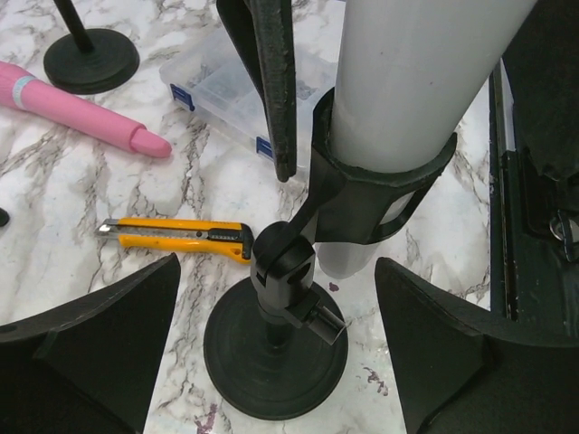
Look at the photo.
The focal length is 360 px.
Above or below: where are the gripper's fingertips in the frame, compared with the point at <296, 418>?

The gripper's fingertips appear above the point at <296, 418> in the frame.

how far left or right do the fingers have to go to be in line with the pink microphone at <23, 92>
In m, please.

Approximately 0.275m to the left.

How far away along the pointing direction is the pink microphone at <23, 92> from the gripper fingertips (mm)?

Roughly 258mm.

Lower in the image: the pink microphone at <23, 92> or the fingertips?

In the image, the fingertips appear lower than the pink microphone at <23, 92>.

